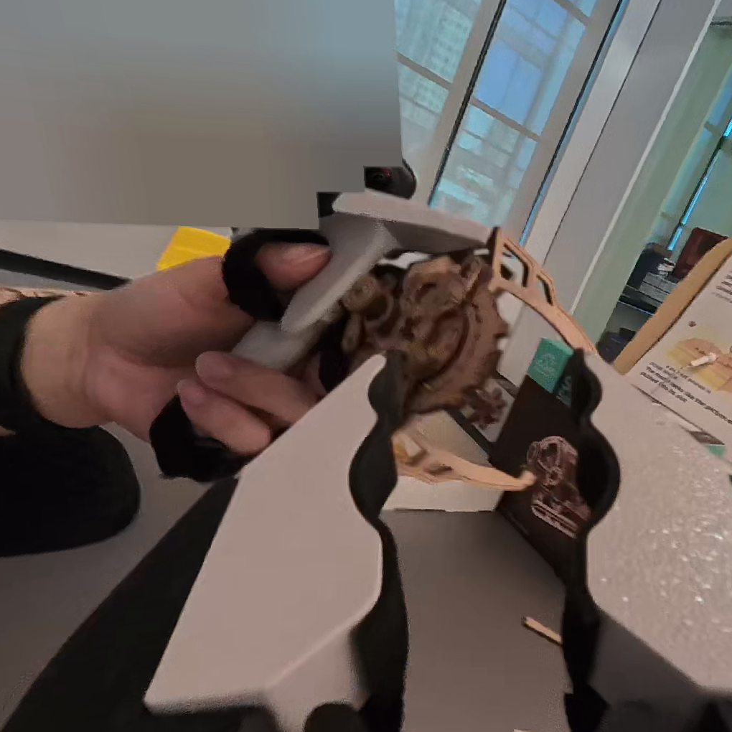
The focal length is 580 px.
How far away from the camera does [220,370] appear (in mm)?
237

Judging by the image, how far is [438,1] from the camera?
114.69 inches

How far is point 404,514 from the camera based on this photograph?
0.489m

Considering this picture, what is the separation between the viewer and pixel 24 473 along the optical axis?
0.381 m

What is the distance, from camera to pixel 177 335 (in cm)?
25.9

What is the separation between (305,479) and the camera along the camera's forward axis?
95 millimetres

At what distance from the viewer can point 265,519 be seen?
0.290ft

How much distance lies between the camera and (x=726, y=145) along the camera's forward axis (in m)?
3.916

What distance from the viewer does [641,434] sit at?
9.3 centimetres

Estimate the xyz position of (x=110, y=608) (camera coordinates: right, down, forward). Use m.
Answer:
(-0.030, 0.031, 0.079)
